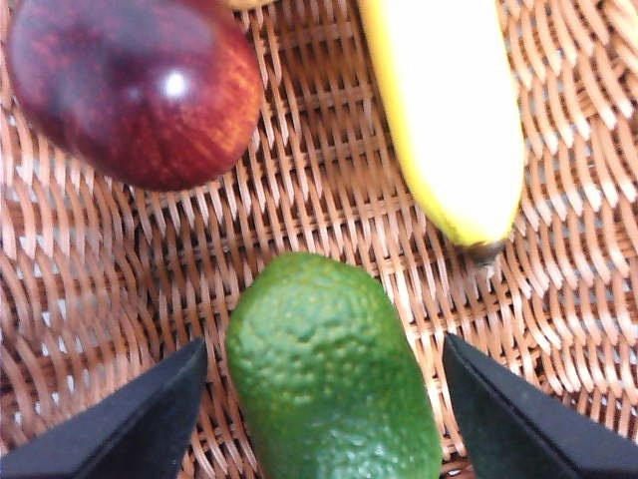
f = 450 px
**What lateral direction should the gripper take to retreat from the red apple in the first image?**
right

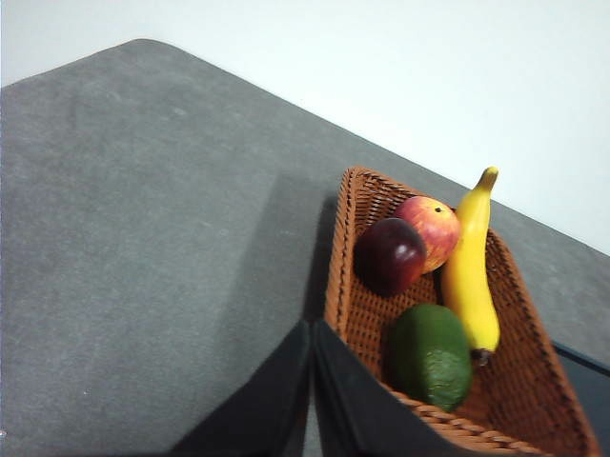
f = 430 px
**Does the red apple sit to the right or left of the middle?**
right

